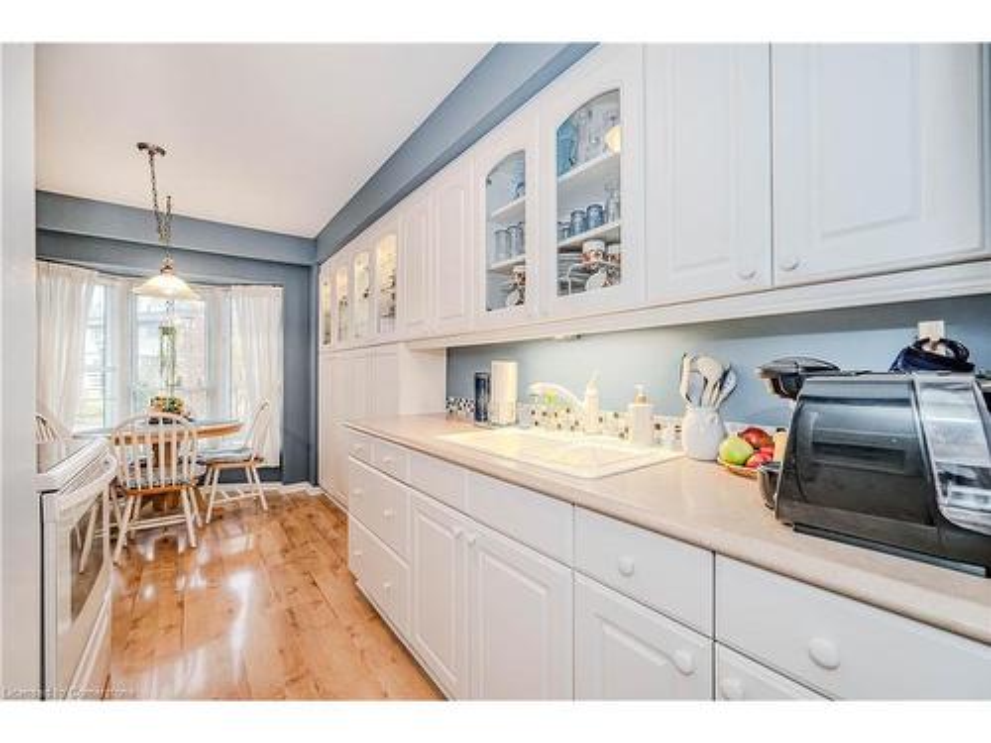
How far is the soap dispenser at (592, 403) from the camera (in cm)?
169.0
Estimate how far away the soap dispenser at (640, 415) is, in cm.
148.2
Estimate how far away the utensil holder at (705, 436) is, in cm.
127.1
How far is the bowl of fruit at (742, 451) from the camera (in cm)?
111.4
